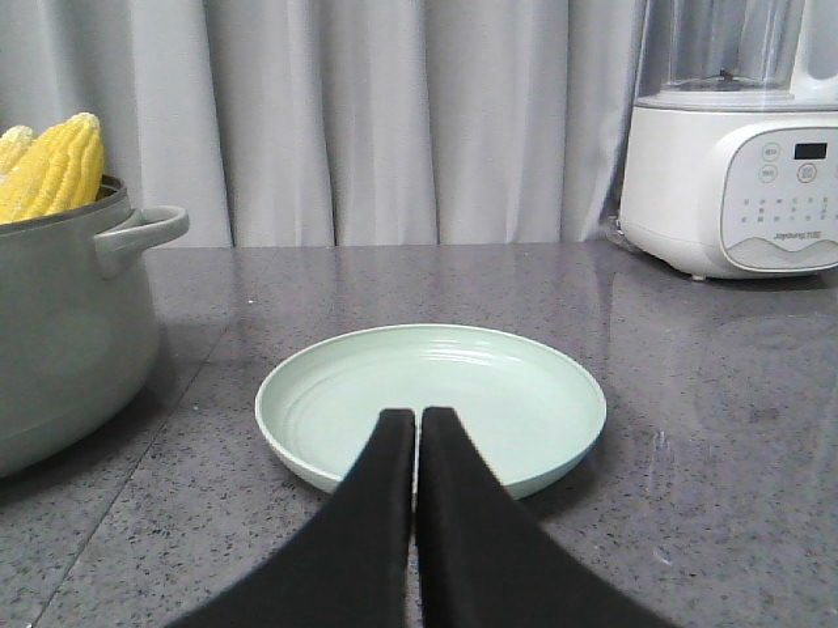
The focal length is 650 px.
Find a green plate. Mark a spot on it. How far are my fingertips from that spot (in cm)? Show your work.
Where the fingertips would meet: at (419, 456), depth ≈ 12.0 cm
Green plate: at (530, 408), depth ≈ 39.5 cm
Ahead = object depth - fingertip depth = 39.5 - 12.0 = 27.5 cm
Right of the fingertips ≈ 6.8 cm
Down from the fingertips ≈ 3.9 cm
Distance = √(ahead² + right² + down²) = √(27.5² + 6.8² + 3.9²) = 28.6 cm
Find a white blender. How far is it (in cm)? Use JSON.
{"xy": [731, 182], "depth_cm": 58.7}
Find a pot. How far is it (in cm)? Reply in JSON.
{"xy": [76, 308], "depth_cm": 33.5}
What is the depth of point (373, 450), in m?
0.098
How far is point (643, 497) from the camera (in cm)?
32.9
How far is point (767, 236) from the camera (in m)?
0.604
